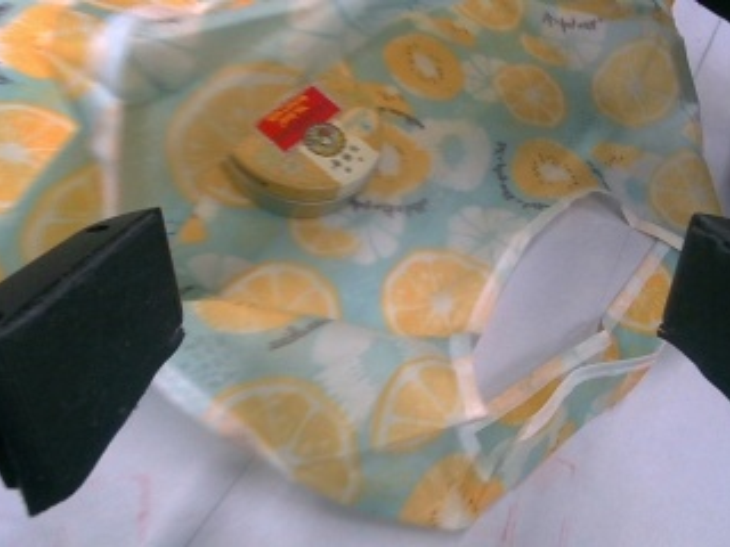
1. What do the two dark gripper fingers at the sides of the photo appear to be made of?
Black plastic or rubber
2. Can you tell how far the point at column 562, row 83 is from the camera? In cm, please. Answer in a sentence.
Looking through the camera, the point at column 562, row 83 is about 29.4 centimeters away.
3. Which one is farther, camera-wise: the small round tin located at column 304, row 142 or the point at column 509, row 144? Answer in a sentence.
Ranking the small round tin located at column 304, row 142 and the point at column 509, row 144 by depth, the farther comes out as the point at column 509, row 144.
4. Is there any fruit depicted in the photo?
Yes, there is.
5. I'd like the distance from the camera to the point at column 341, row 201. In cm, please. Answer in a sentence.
From the lens, the point at column 341, row 201 is about 21.4 centimeters away.
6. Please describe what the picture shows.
A small round container with a red label rests on a thin blue-green sheet printed with citrus and kiwi slices, which has a cut-out opening and lies on a white surface between two black gripper fingers.
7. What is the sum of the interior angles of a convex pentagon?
The interior angles of a convex pentagon sum to 540 degrees.
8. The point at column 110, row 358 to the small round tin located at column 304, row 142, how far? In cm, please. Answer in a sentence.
As the crow flies, the point at column 110, row 358 to the small round tin located at column 304, row 142 is 15.0 centimeters.
